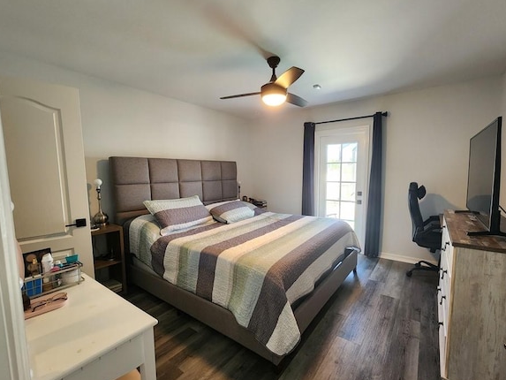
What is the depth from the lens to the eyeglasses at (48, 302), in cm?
114.4
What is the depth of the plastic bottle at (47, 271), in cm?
129.1
